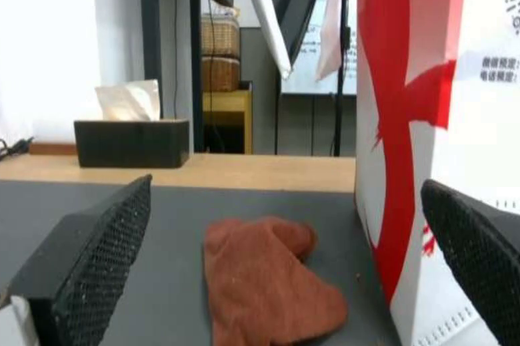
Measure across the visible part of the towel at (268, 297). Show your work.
Actual size: about 10.8 cm
Edge pixels: (208, 304), (339, 291)
Apparent size = sqrt((339 - 208)^2 + (304 - 291)^2) = 132 px
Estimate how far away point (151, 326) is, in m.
0.28
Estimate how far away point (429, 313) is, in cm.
22.4
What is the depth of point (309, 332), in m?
0.23
